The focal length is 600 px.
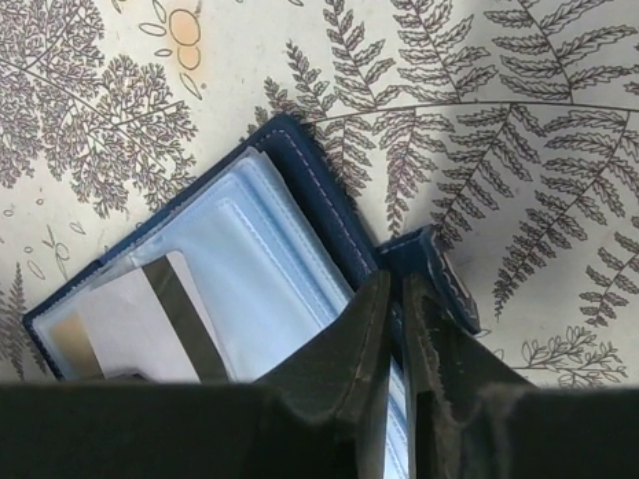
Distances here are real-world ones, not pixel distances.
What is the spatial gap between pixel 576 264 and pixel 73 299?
0.568 ft

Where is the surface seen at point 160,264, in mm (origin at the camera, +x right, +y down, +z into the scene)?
(-48, 7, 192)

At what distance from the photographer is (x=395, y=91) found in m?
0.138

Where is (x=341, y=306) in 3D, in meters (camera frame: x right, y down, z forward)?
(0.006, 0.018, 0.162)

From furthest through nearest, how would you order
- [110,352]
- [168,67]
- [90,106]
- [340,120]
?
[110,352]
[90,106]
[168,67]
[340,120]

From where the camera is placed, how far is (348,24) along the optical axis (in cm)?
13.9

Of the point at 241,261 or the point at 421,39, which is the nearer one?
the point at 421,39

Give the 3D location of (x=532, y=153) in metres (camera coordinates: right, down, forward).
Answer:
(0.047, -0.019, 0.125)

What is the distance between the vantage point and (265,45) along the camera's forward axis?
0.154 meters

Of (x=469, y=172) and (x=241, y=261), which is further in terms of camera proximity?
(x=241, y=261)

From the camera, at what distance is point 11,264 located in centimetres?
25.0

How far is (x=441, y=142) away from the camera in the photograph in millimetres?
136

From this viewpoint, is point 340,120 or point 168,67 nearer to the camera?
point 340,120

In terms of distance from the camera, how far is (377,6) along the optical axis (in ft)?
0.438

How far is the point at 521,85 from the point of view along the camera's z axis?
0.121 m

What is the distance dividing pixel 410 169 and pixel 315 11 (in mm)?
45

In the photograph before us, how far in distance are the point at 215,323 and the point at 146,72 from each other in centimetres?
7.7

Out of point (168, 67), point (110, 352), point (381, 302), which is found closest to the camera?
point (381, 302)

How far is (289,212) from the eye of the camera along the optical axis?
16.0 cm

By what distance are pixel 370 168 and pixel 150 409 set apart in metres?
0.118

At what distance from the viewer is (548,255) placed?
130 mm

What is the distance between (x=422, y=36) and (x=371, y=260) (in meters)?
0.057

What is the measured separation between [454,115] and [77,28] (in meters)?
0.124
